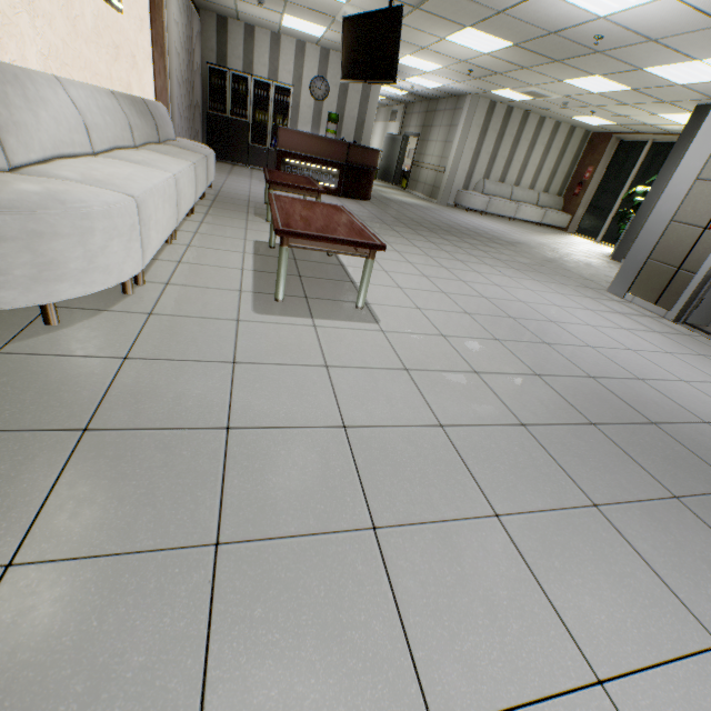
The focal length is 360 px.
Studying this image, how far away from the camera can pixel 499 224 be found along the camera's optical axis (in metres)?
10.9

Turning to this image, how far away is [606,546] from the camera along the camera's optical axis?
134 cm

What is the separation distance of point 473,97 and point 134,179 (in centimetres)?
1243

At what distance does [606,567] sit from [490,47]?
8.95 m

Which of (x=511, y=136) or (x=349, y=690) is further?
(x=511, y=136)

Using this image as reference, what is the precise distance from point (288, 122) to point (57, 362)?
10726mm

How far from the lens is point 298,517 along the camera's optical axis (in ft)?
3.91

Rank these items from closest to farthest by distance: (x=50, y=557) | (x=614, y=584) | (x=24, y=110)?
(x=50, y=557)
(x=614, y=584)
(x=24, y=110)

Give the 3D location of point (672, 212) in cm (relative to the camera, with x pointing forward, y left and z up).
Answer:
(463, -413, 186)

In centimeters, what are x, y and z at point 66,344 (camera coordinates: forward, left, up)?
(173, 141, 5)

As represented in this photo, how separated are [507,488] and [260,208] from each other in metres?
5.48

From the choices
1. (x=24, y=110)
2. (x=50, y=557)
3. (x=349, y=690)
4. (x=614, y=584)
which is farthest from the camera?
(x=24, y=110)

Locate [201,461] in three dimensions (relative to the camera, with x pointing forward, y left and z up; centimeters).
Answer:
(130, 56, -39)

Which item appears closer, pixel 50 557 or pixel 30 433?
pixel 50 557

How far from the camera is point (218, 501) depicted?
118 cm

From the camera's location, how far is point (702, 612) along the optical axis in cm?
119

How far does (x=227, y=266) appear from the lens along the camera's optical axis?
10.2 feet

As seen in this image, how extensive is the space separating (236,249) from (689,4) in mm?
5997

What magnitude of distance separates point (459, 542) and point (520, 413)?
1.02 metres

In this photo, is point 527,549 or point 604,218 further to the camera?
point 604,218

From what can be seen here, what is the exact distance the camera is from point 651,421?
2.23 m

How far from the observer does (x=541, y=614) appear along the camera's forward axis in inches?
42.3

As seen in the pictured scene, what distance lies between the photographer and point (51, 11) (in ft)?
9.04
